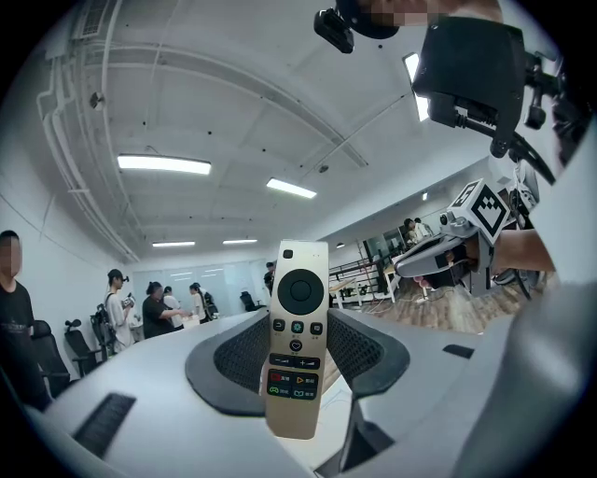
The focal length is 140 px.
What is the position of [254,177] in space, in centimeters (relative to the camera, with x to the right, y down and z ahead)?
(-105.9, -154.5, 315.6)

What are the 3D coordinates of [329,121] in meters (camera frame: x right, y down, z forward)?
(0.529, -2.021, 1.930)

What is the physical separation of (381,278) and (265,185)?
12.718 ft

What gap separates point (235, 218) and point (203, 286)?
2.661 m

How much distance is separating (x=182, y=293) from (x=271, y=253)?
383.1 cm

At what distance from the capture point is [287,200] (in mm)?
4554

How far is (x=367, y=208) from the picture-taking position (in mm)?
3303

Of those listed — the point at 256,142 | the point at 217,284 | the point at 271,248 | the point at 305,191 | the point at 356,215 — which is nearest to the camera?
the point at 256,142

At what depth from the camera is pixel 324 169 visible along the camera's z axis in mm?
2291

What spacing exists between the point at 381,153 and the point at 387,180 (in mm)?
737

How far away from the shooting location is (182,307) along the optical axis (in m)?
3.579

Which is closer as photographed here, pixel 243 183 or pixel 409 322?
pixel 409 322

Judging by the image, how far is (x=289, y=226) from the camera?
5317 mm

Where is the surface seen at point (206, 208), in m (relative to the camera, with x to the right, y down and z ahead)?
(-2.711, -0.988, 3.715)

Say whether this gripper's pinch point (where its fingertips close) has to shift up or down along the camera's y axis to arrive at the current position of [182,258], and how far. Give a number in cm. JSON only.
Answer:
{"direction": "down", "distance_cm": 51.1}

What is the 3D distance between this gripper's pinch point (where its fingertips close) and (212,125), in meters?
2.760

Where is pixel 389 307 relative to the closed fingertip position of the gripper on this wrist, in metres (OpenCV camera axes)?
(1.894, 1.318, 2.394)

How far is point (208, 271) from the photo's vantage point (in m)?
4.615

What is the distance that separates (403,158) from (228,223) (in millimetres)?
5650

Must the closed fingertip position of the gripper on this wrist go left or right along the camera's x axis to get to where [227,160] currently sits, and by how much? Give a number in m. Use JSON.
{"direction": "left", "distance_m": 1.415}

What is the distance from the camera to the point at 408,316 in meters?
1.856

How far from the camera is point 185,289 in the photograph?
3.858 metres

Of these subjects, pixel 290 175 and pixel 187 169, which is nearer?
pixel 187 169

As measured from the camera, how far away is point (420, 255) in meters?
0.172

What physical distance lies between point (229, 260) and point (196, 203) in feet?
8.740

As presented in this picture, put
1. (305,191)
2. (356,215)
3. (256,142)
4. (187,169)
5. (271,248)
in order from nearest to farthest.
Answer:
1. (187,169)
2. (256,142)
3. (305,191)
4. (356,215)
5. (271,248)

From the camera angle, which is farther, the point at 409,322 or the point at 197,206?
the point at 197,206
